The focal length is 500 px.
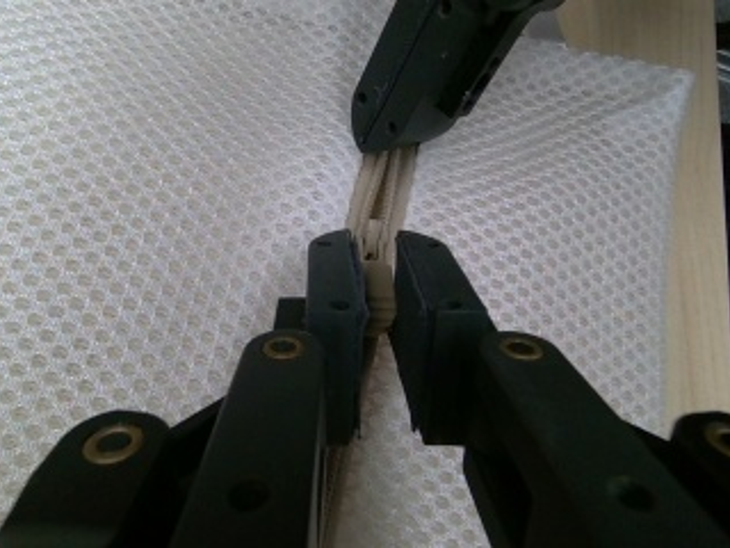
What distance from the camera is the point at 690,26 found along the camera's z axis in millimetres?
176

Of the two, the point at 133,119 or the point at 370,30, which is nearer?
the point at 133,119

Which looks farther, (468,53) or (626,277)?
(626,277)

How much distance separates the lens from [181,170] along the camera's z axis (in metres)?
0.120

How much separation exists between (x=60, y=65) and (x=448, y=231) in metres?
0.108

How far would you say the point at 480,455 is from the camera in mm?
75

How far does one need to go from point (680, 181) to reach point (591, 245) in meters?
0.041

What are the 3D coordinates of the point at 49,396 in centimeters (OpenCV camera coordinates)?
(-6.6, 2.6, 10.0)

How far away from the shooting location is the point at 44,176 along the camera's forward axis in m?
0.113

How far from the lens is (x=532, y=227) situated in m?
0.137

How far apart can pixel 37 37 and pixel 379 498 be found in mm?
141

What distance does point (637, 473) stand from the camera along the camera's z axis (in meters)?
0.051

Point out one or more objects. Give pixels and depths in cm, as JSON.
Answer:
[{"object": "zipper slider", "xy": [377, 272], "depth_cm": 10.3}]

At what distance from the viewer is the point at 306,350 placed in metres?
0.072

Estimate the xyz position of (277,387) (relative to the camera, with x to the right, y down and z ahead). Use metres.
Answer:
(-0.012, 0.015, 0.064)

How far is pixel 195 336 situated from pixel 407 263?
0.052 meters

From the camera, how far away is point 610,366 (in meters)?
0.131
